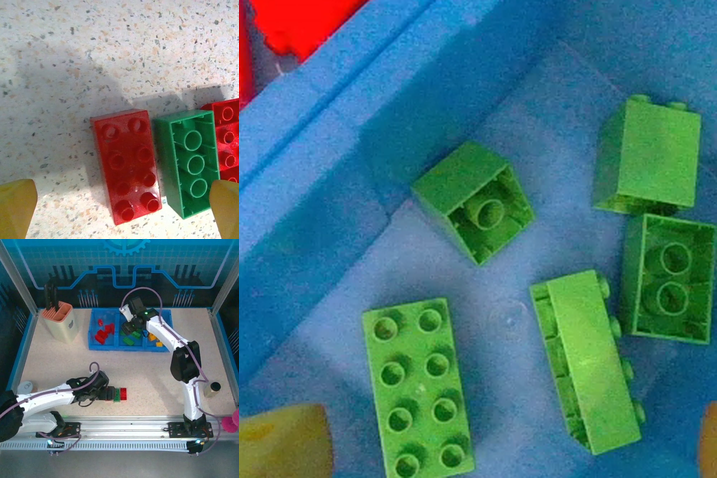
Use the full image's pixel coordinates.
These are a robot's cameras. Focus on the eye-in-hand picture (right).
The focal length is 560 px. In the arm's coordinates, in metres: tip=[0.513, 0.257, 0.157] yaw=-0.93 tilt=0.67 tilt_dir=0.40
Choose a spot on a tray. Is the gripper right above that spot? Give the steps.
Tray: pixel (404, 32)
Where the gripper would land: (455, 375)
Offset right in the picture ≈ -0.019 m
Offset up in the picture ≈ 0.084 m
Picture right, in the arm's axes = (cos(yaw), sin(yaw)) = (cos(-0.93), sin(-0.93)) = (0.598, -0.802)
Picture up, in the arm's axes = (-sin(yaw), cos(yaw)) = (0.802, 0.598)
Move = offset right × picture right + offset up × picture up = -0.019 × (0.598, -0.802) + 0.084 × (0.802, 0.598) = (0.056, 0.065) m
Target = tip + move = (0.513, 0.257) + (0.056, 0.065) = (0.569, 0.322) m
Distance to move = √(0.056² + 0.065²) = 0.086 m
Lined up (within 0.02 m)? 0.086 ≥ 0.02, so no
